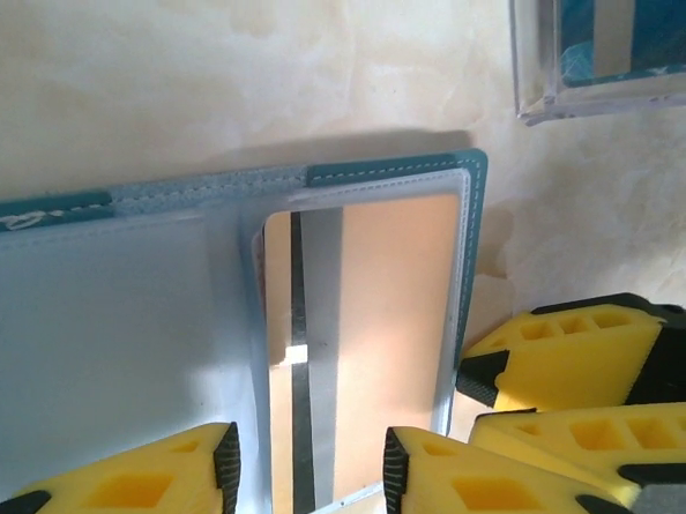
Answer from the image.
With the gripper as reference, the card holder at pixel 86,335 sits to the left.
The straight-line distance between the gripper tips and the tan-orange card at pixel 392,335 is 4.1 centimetres.
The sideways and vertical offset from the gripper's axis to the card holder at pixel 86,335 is 4.6 centimetres to the left and 2.1 centimetres up.
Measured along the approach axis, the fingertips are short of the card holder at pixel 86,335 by 0.9 centimetres.
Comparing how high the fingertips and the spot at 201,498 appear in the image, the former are higher.
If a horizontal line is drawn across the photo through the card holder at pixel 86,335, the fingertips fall below it.
